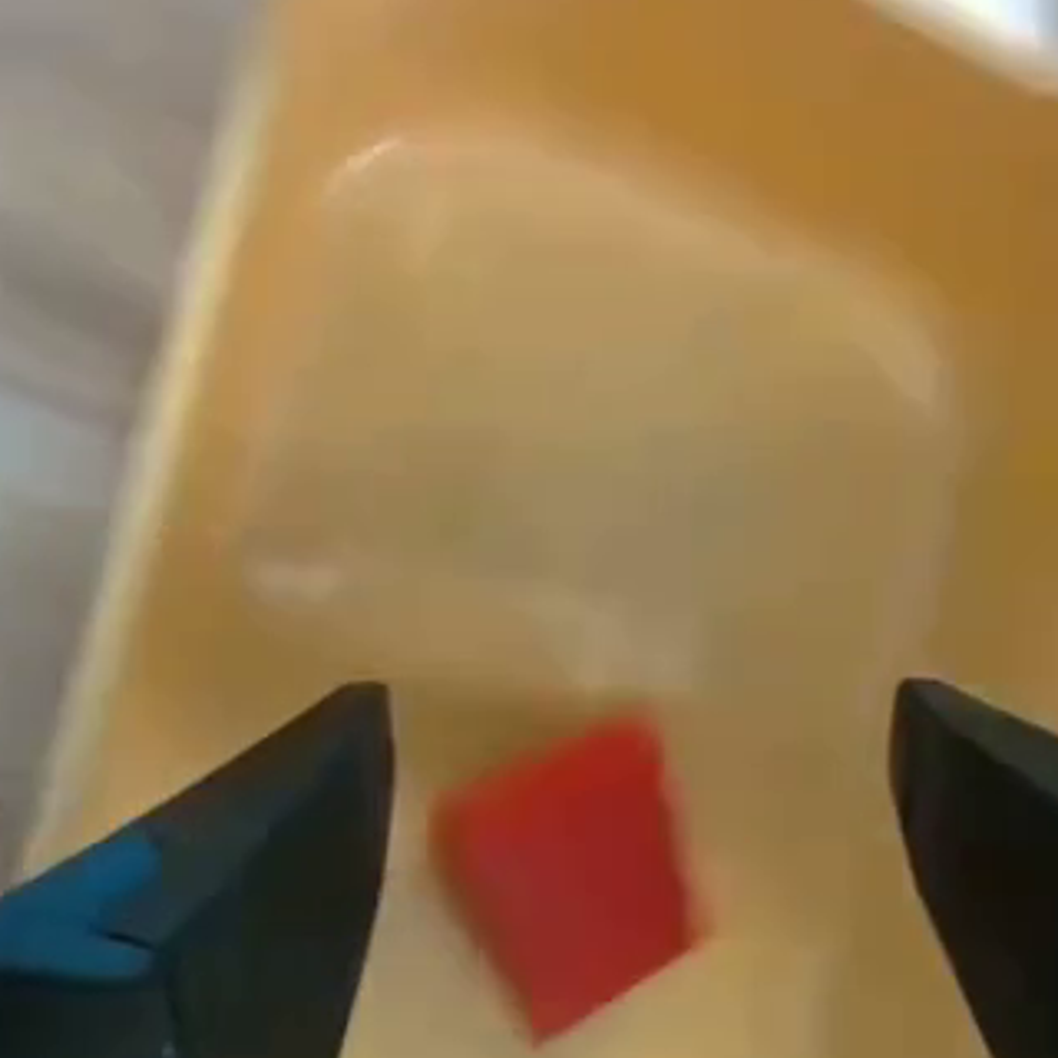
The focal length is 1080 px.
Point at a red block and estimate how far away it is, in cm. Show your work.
Location: (560, 871)
Endpoints: (522, 754), (638, 985)
Apparent span = sqrt((638 - 522)^2 + (985 - 754)^2) = 258 px
True span ≈ 4.0 cm
Depth = focal length * true span / apparent span = 1080 * 4.0 / 258 = 16.7 cm
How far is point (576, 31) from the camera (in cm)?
15.4
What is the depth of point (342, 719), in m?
0.096
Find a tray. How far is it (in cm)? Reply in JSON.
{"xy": [801, 441], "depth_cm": 17.8}
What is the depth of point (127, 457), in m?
0.143
